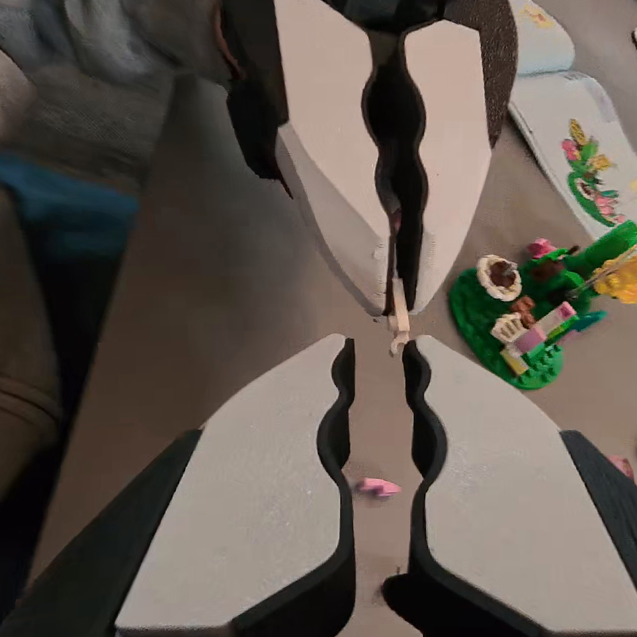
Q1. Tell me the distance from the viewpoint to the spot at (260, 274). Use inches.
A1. The spot at (260, 274) sits about 10 in away.

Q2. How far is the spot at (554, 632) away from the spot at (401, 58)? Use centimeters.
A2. About 15 cm.

